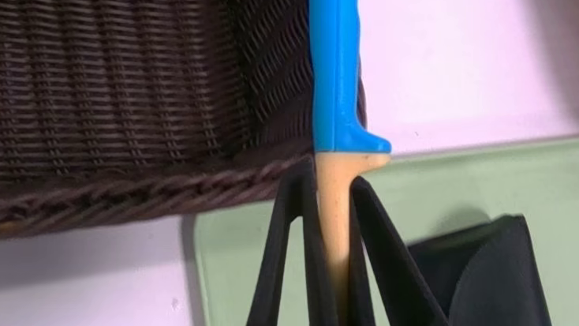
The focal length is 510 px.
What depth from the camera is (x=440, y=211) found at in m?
0.326

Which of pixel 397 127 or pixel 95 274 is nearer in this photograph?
pixel 95 274

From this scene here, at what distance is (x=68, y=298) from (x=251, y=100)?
156mm

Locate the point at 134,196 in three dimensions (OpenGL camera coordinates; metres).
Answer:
(-0.061, -0.013, -0.200)

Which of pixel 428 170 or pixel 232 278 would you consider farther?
pixel 428 170

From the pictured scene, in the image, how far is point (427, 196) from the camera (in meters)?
0.327

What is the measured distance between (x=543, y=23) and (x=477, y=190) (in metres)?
0.152

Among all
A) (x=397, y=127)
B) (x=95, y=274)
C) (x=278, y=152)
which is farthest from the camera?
(x=397, y=127)

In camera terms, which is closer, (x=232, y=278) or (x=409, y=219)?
(x=232, y=278)

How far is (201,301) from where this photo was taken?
0.286m

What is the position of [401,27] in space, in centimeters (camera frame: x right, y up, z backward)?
(7.9, 9.5, -36.8)

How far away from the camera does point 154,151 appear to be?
0.298 metres

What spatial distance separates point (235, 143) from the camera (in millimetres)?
308

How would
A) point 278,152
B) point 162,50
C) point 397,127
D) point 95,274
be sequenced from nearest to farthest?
1. point 278,152
2. point 95,274
3. point 162,50
4. point 397,127

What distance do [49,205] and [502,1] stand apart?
1.144ft

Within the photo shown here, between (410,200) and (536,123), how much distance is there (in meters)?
0.118

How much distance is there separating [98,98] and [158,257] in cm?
10.0

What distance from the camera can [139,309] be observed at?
10.96 inches

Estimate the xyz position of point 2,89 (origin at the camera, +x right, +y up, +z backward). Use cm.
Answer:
(-16.4, 4.2, -29.1)

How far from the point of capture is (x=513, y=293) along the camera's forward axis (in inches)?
11.00

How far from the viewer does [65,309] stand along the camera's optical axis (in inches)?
10.68

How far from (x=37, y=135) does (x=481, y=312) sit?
0.880ft

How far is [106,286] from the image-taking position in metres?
0.279
